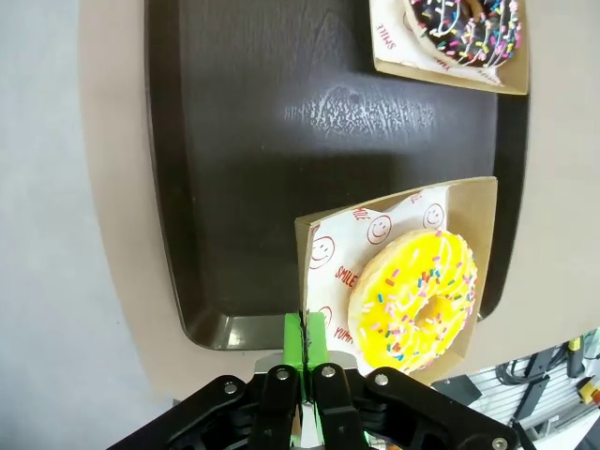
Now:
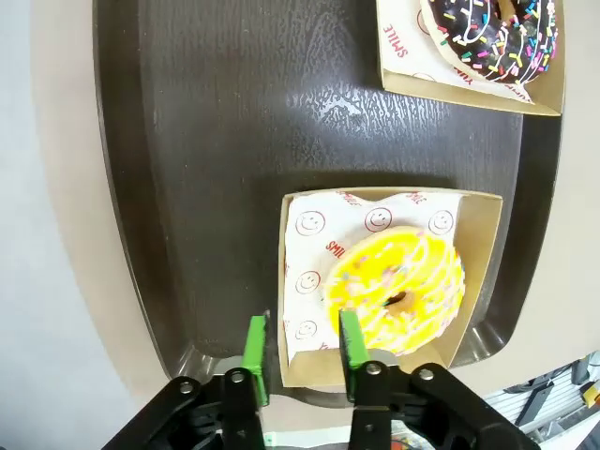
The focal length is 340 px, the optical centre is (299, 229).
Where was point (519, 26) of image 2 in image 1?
[485, 21]
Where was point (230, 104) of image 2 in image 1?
[253, 84]
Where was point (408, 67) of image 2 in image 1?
[396, 56]
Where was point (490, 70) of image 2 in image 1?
[461, 56]
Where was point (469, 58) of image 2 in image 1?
[443, 47]
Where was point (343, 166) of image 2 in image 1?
[344, 137]
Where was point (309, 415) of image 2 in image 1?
hidden
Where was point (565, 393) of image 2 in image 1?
[562, 388]
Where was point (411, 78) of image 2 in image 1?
[398, 65]
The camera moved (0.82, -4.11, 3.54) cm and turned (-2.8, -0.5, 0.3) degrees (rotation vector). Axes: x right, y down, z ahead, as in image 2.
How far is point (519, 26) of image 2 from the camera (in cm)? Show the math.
In image 1: (485, 21)
Lens distortion: too large to triangulate
Estimated depth ≈ 13.1 cm
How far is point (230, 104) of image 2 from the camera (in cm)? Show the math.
In image 1: (253, 84)
Lens distortion: too large to triangulate
Estimated depth ≈ 18.2 cm
